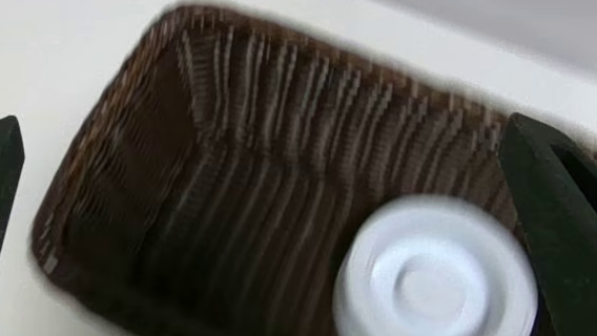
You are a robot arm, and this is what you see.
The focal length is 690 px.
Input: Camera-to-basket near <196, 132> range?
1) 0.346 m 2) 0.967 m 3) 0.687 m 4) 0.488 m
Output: 4
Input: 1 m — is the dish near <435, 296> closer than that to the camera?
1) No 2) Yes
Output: 2
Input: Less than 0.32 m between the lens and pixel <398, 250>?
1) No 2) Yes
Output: 1
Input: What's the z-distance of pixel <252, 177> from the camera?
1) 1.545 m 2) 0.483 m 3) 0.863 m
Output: 2
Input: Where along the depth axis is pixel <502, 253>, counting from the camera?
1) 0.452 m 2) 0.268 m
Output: 1
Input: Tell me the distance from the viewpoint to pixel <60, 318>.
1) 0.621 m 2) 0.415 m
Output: 2
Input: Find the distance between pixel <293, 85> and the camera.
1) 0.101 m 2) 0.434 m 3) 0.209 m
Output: 2
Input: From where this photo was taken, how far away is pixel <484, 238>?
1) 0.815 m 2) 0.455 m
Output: 2
